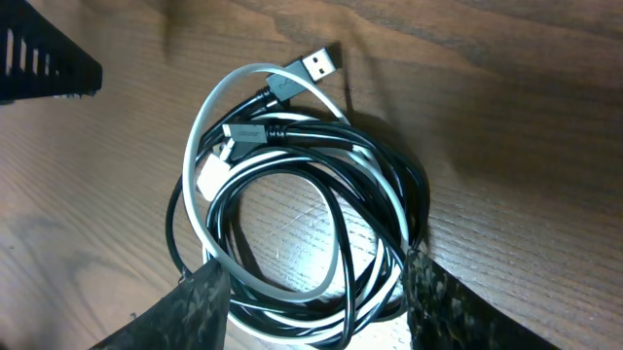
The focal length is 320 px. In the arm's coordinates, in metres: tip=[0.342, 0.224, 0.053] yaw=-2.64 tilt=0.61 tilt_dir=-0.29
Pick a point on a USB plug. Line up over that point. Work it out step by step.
USB plug: pixel (314, 66)
Where the gripper would land: (367, 245)
Offset right in the image ≈ -0.024 m
Offset up in the image ≈ 0.086 m
Image right, in the arm's axes = (cos(yaw), sin(yaw)) = (cos(-2.64), sin(-2.64)) = (-0.877, -0.481)
Image up, in the arm's axes = (-sin(yaw), cos(yaw)) = (0.481, -0.877)
Move = offset right × image right + offset up × image up = -0.024 × (-0.877, -0.481) + 0.086 × (0.481, -0.877) = (0.062, -0.064) m
New position = tip + move = (0.342, 0.224) + (0.062, -0.064) = (0.404, 0.160) m
Distance to move = √(0.062² + (-0.064)²) = 0.089 m
Lined up already (within 0.02 m)? 0.089 ≥ 0.02, so no
